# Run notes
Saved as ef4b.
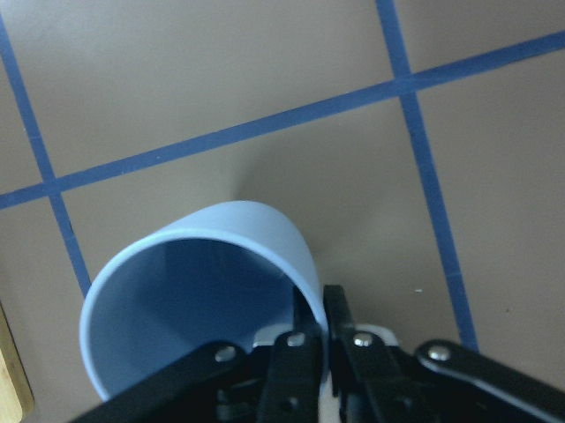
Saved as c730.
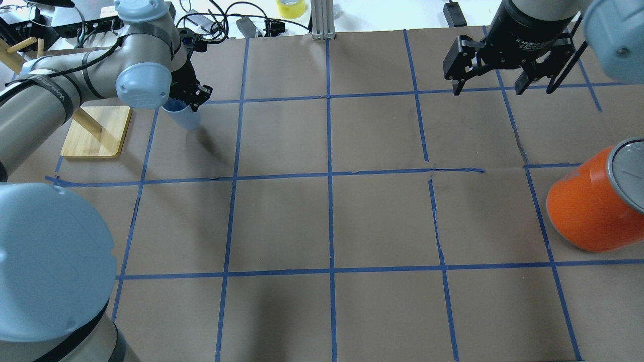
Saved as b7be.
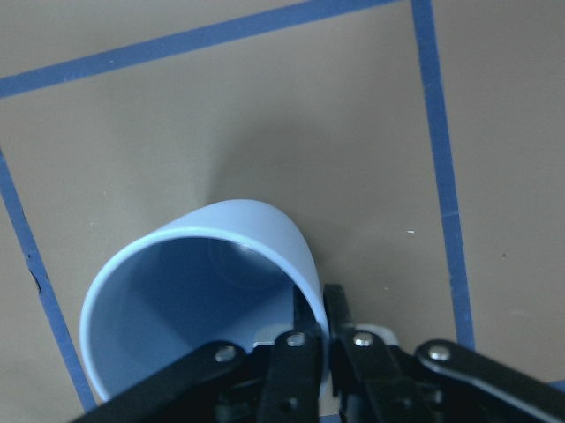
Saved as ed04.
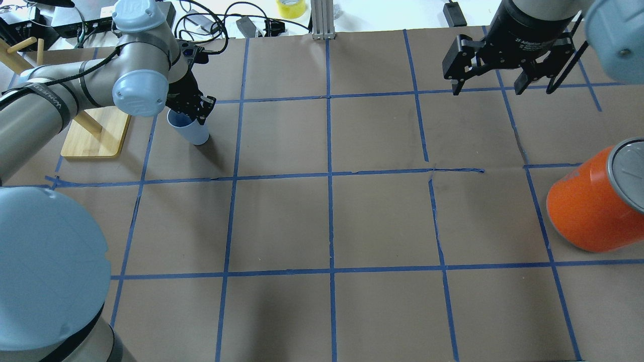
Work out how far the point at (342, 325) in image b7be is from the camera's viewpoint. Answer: 12.5 cm.
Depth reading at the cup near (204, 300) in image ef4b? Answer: 21.1 cm.
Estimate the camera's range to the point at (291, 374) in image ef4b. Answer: 9.6 cm.
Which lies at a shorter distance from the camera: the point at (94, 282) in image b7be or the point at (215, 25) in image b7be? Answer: The point at (94, 282) in image b7be.
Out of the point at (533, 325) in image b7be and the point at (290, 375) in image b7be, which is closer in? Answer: The point at (290, 375) in image b7be.
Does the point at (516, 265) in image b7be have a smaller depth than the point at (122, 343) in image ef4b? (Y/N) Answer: N.
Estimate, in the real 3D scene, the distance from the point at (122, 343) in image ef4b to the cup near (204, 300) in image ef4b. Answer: 6.7 cm.
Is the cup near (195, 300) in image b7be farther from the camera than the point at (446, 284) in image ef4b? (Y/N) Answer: N.
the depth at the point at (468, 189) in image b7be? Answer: 22.2 cm.
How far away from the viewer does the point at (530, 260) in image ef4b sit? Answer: 24.3 cm.
